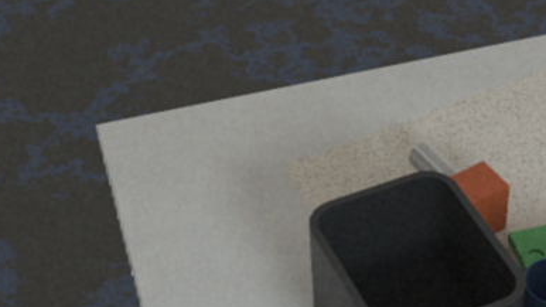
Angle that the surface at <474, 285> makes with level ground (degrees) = 90
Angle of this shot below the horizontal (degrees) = 43
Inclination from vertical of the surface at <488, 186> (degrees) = 89
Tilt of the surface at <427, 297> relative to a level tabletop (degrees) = 0
